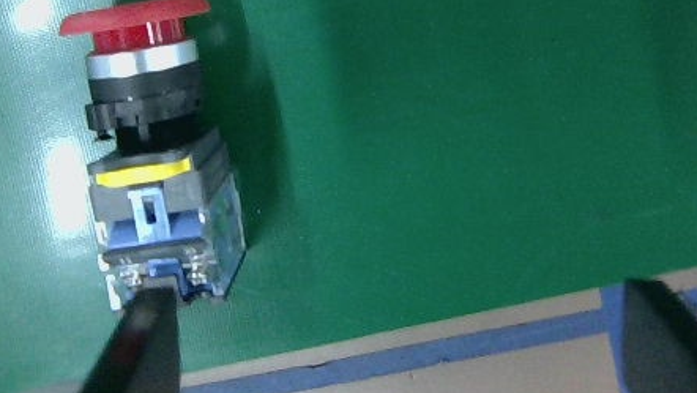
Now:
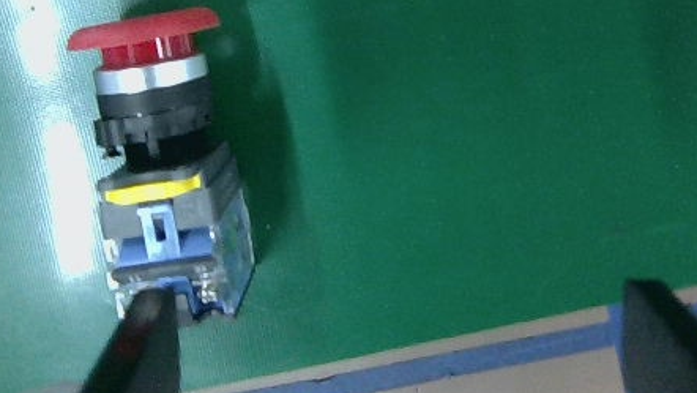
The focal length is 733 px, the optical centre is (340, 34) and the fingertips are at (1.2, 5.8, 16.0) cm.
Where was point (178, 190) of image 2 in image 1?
[168, 172]
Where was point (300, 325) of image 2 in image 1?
[291, 309]
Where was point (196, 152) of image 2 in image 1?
[186, 136]
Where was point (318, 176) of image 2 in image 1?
[308, 161]
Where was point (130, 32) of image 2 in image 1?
[121, 17]
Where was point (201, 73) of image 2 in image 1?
[191, 58]
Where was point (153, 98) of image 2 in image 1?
[144, 82]
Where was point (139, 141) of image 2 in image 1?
[130, 125]
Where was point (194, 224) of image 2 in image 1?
[184, 207]
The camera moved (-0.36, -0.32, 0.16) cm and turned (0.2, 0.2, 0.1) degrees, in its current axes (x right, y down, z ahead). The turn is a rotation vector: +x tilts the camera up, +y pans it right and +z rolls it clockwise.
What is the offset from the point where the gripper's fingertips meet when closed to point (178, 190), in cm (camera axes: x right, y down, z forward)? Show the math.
Same point in image 1: (168, 172)
Lens distortion: small
With the camera's turn undone = (168, 172) rotated by (-0.2, -0.2, -0.1) degrees = (165, 175)
Shift in y = 175 - 190 = -15 px
Pixels from centre = 175 - 34 = 141 px
Depth = (focal length · move down - pixels from centre · move ahead) / shift = (733 · (-0.32) - 141 · 0.16) / (-15) = (-234.56 - 22.56) / (-15) = -257.12 / (-15) = 17.1 cm
Right of the camera = (x - centre x) · depth / focal length = (178 - 340) · 17.1 / 733 = -3.8 cm
Down from the camera = (y - centre y) · depth / focal length = (190 - 34) · 17.1 / 733 = 3.6 cm
From the fingertips = (right, down, depth) - fingertips = (-3.8, 3.6, 17.1) - (1.2, 5.8, 16.0) = (-5.0, -2.2, 1.1) cm
Between the fingers? no
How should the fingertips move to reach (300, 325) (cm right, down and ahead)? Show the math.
Same point in image 1: (291, 309)
Lens distortion: small, but the shift is too small to rely on once the turn is undone
Estimated depth ≈ 21.4 cm
Right of the camera = (x - centre x) · depth / focal length = (300 - 340) · 21.4 / 733 = -1.2 cm
Down from the camera = (y - centre y) · depth / focal length = (325 - 34) · 21.4 / 733 = 8.5 cm
From the fingertips = (right, down, depth) - fingertips = (-1.2, 8.5, 21.4) - (1.2, 5.8, 16.0) = (-2.4, 2.7, 5.4) cm
Between the fingers? no
